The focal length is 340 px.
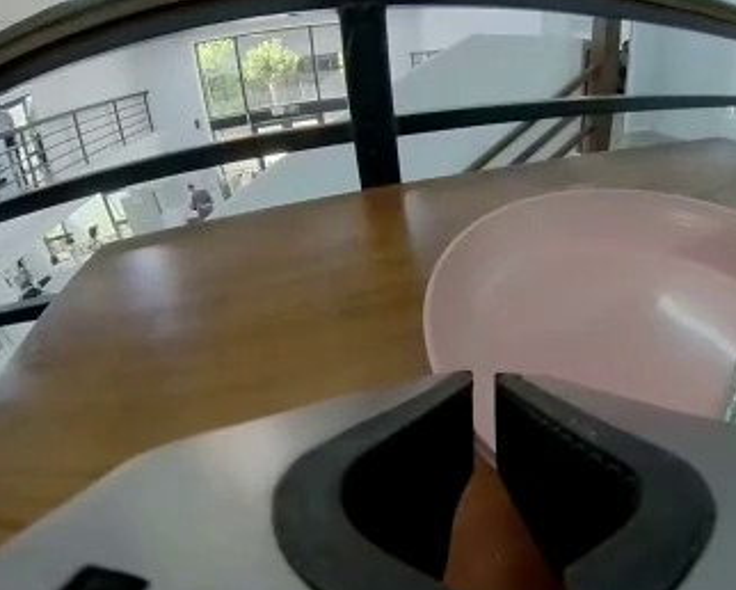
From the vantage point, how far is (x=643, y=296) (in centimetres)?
17.2

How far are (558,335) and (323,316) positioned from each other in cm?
14.3

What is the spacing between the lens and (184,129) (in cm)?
446.2

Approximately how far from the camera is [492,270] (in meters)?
0.205

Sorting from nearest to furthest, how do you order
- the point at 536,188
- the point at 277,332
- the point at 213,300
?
the point at 277,332 → the point at 213,300 → the point at 536,188

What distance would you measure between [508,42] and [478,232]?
2.218m

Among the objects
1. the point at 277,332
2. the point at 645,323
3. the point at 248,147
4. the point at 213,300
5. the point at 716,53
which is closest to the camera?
the point at 645,323

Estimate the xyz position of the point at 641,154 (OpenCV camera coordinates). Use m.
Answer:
(0.398, -0.199, 0.379)

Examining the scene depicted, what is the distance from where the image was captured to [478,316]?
18.9 cm

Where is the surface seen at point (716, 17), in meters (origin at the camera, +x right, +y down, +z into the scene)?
(0.667, -0.542, 0.313)

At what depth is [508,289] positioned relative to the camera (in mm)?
200

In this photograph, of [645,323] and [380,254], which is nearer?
[645,323]

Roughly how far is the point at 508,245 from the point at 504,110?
35.7 centimetres

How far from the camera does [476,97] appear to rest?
5.797 ft

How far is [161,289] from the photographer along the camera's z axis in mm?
289

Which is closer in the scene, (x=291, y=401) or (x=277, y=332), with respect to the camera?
(x=291, y=401)

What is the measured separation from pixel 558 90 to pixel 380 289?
242.4 cm

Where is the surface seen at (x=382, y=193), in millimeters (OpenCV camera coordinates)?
(13, -111, 378)

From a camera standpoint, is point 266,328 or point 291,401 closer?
point 291,401

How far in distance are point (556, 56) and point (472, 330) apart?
2505 mm

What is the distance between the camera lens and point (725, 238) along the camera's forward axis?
0.149m

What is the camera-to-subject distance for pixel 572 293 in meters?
0.189

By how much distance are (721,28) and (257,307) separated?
3.174ft
